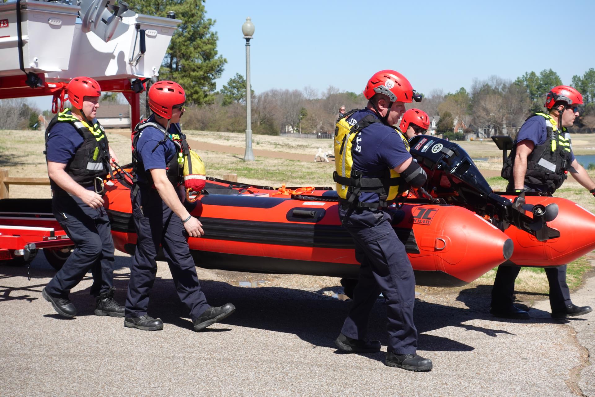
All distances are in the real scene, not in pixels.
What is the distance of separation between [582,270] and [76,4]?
6490 millimetres

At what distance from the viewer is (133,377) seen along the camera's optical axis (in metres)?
4.03

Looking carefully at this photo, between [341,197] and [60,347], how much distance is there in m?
2.33

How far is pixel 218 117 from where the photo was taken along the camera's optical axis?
185 ft

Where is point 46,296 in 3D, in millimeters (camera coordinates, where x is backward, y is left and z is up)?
(-5430, 2143, -837)

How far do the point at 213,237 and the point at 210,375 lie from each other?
62.4 inches

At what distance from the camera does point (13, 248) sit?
234 inches

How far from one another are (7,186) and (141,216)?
4.62 meters

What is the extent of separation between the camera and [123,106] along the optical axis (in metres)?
63.9

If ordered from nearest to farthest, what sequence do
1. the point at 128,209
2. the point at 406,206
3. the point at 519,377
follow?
the point at 519,377 < the point at 406,206 < the point at 128,209

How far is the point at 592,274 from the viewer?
289 inches

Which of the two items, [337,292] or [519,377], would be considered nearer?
[519,377]

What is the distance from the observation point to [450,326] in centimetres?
531

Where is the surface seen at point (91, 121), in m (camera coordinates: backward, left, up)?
(-5.58, 1.80, 0.68)

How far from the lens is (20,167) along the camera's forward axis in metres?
20.7

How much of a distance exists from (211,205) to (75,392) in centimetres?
214

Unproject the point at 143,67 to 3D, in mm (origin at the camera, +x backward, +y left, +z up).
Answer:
(-7223, 1753, 1486)

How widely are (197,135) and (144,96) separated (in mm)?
22658

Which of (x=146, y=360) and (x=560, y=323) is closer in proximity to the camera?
(x=146, y=360)

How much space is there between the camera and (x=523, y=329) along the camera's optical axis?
205 inches

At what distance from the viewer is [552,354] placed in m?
4.52

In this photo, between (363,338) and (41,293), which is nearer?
(363,338)

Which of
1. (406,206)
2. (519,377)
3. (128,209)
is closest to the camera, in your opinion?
(519,377)
